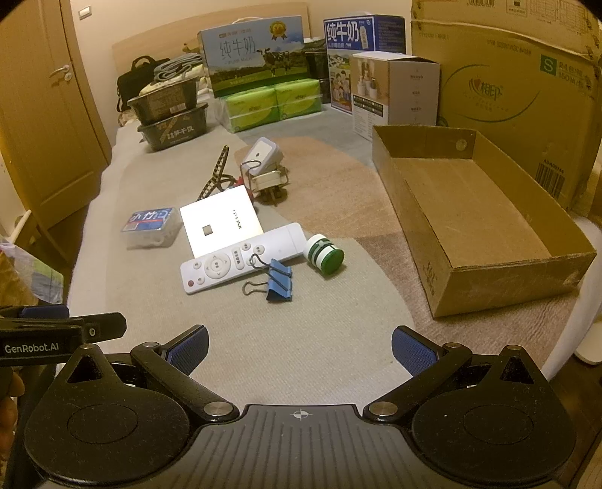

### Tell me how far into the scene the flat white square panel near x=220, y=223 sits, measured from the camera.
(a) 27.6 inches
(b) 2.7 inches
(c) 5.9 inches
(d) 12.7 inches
d

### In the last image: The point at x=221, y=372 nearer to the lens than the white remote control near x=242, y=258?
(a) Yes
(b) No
a

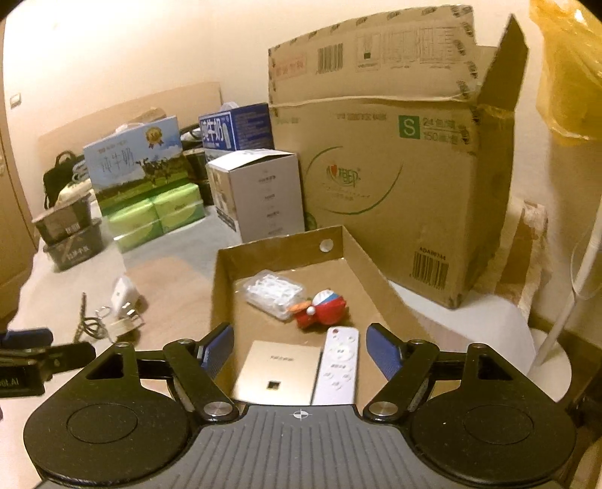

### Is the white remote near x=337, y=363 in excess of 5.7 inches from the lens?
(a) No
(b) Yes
b

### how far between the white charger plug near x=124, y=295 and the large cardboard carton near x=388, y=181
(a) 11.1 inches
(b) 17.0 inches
b

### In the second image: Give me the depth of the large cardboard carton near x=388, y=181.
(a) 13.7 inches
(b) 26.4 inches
a

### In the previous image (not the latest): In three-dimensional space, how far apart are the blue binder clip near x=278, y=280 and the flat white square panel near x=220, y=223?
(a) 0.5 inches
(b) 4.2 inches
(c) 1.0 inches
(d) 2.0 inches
b

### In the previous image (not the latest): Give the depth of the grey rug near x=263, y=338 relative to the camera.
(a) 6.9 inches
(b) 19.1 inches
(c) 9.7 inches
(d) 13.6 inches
c

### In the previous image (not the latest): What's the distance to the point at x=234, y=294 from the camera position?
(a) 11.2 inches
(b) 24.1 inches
a

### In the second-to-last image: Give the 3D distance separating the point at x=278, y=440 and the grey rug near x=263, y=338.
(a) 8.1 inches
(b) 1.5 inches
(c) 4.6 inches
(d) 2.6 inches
a

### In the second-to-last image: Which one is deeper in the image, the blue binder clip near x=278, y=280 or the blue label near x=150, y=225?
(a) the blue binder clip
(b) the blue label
b

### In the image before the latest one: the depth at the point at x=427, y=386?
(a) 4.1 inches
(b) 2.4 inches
b

